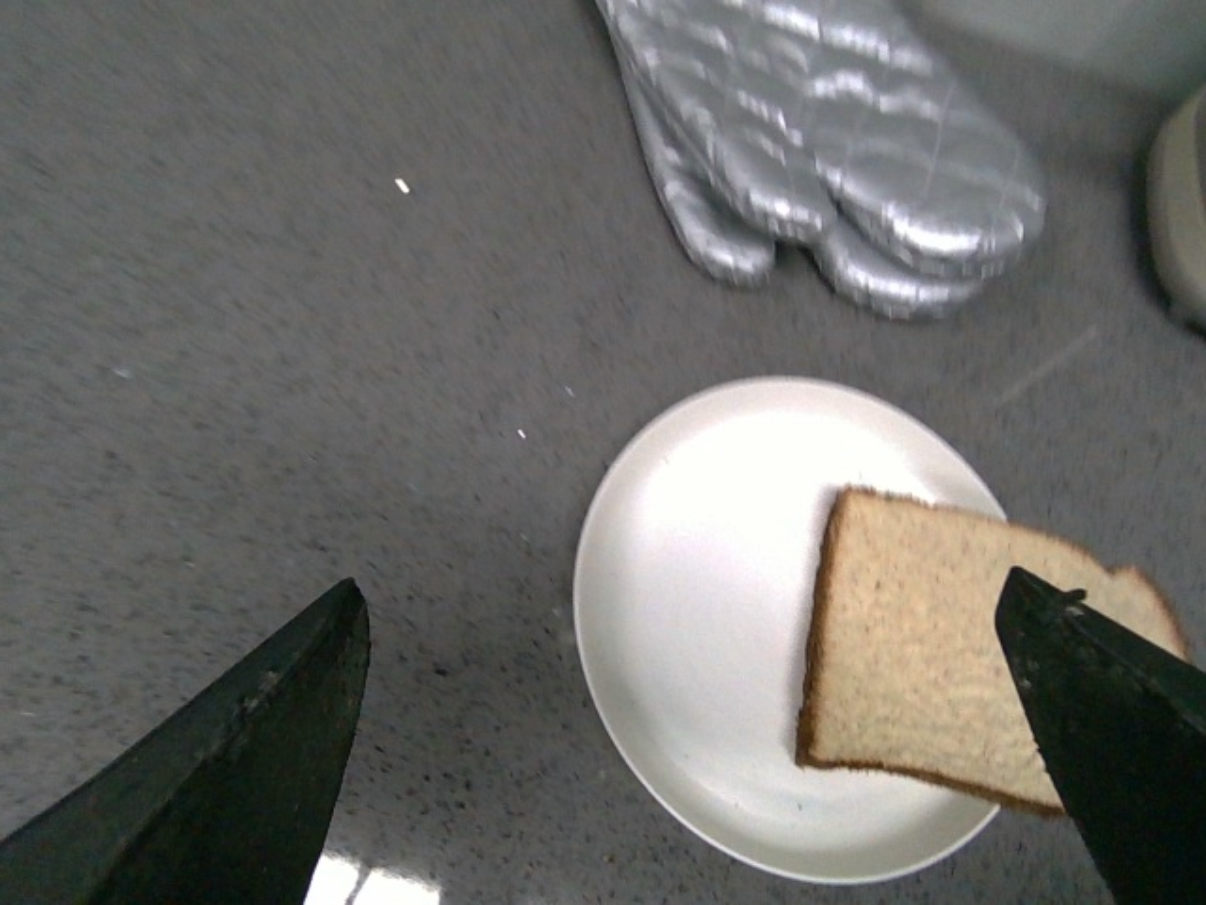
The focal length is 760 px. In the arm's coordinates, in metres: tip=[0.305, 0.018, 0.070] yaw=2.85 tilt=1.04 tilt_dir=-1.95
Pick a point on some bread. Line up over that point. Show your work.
Bread: at (911, 692)
Where the gripper would land: (536, 771)
Error right in the image ~ 0.135 m
Error up in the image ~ 0.029 m
Image right, in the arm's axes = (cos(yaw), sin(yaw)) = (cos(2.85), sin(2.85)) = (-0.958, 0.287)
Image up, in the arm's axes = (-sin(yaw), cos(yaw)) = (-0.287, -0.958)
Move = error right * image right + error up * image up = 0.135 * (-0.958, 0.287) + 0.029 * (-0.287, -0.958) = (-0.138, 0.011) m
Target = tip + move = (0.305, 0.018) + (-0.138, 0.011) = (0.167, 0.029) m
Distance to move = sqrt((-0.138)**2 + 0.011**2) = 0.138 m
Already lined up (within 0.02 m)? 0.138 >= 0.02, so no
